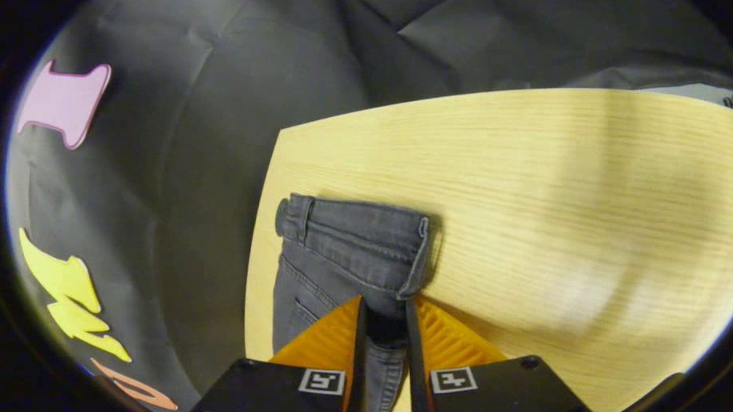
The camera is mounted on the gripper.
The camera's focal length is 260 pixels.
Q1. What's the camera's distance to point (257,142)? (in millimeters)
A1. 438 mm

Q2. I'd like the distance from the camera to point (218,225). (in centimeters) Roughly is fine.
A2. 42 cm

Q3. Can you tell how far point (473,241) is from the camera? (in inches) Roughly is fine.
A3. 4 in

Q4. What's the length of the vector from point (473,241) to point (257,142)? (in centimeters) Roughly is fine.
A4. 44 cm

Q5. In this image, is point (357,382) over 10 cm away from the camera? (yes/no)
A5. no

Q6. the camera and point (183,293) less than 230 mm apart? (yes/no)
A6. no

